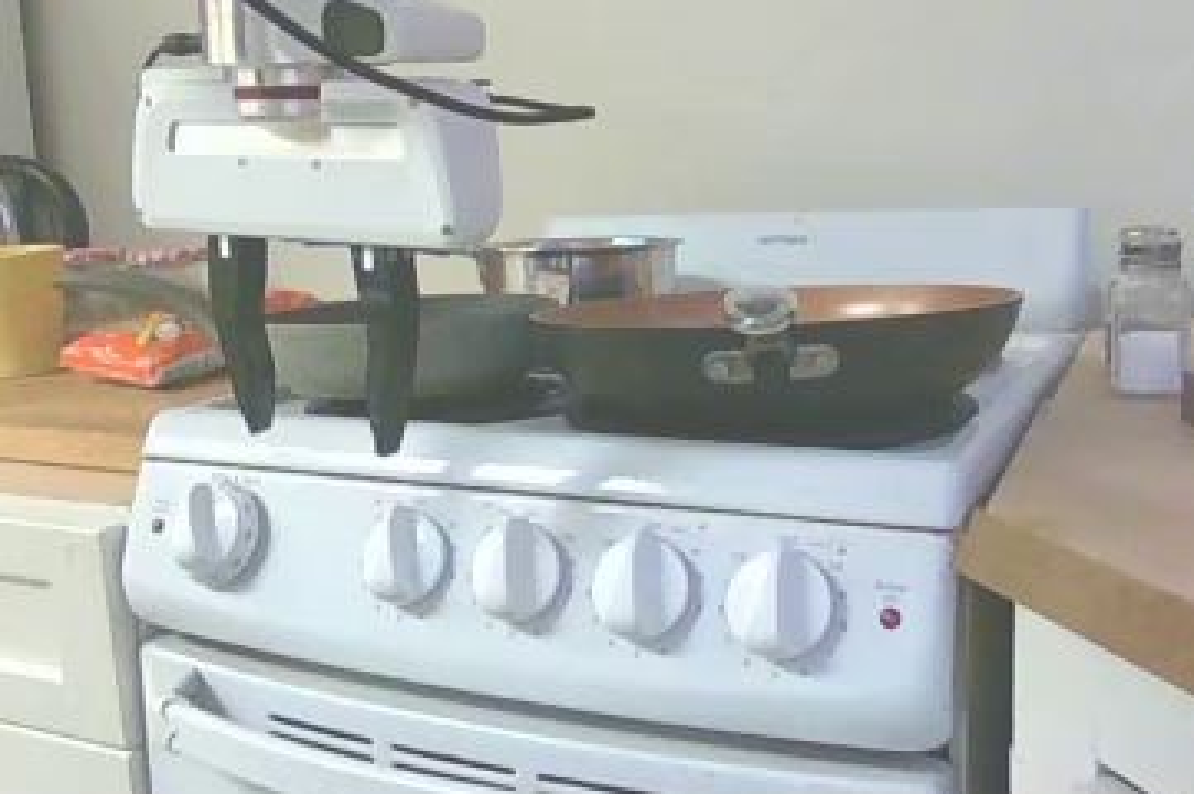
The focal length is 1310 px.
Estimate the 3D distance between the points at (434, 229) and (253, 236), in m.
0.123
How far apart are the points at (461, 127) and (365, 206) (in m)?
0.059
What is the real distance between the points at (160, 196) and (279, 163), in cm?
8.0
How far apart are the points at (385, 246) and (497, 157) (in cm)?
6.5
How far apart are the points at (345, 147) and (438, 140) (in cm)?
5.6
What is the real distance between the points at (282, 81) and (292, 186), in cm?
4.9
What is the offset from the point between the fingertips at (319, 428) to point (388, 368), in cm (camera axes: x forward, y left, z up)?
-3.5, -3.8, 3.1
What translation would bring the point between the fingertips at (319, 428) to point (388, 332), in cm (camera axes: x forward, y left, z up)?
-4.3, -3.9, 4.7
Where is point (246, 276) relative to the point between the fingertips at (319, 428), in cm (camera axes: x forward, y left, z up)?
-0.2, 3.5, 7.4
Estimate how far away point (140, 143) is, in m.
0.645
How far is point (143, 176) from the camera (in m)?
0.647
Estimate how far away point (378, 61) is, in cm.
54.6
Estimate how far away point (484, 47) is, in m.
0.587
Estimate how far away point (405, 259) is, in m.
0.589
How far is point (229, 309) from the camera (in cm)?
64.2
